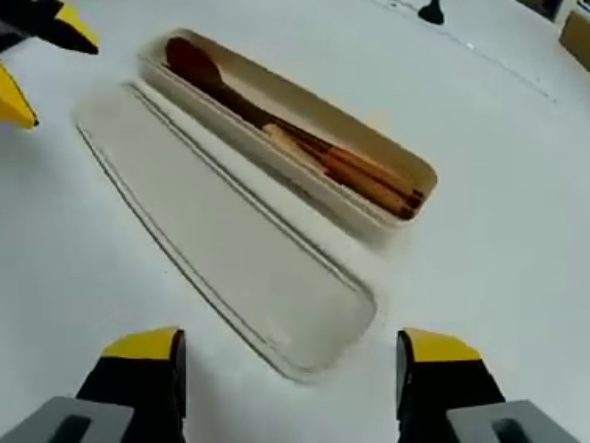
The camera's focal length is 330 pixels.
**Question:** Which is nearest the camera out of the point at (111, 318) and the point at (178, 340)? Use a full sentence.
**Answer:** Of the point at (111, 318) and the point at (178, 340), the one in front from the camera's view is the point at (178, 340).

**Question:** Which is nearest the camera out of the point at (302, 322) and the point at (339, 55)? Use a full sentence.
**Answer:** Of the point at (302, 322) and the point at (339, 55), the one in front from the camera's view is the point at (302, 322).

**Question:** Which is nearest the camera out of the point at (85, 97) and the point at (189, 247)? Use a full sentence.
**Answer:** Of the point at (85, 97) and the point at (189, 247), the one in front from the camera's view is the point at (189, 247).

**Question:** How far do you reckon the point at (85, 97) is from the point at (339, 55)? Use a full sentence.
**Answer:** The point at (85, 97) and the point at (339, 55) sit about 9.0 inches from each other.

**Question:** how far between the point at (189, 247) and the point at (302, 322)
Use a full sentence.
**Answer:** In the real scene, the point at (189, 247) and the point at (302, 322) are separated by 2.6 inches, point to point.

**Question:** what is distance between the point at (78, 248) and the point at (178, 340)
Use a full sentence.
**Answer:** As the crow flies, the point at (78, 248) to the point at (178, 340) is 3.9 inches.

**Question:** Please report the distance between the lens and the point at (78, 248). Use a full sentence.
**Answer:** The point at (78, 248) is at a depth of 6.0 inches.

